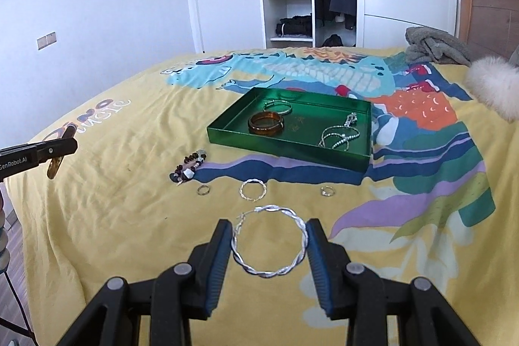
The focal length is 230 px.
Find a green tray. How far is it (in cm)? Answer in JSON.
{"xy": [315, 112], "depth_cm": 52.0}
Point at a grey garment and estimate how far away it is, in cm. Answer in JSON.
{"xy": [428, 44], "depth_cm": 63.5}
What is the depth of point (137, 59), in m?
1.814
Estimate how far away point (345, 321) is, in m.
0.180
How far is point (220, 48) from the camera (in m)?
2.406
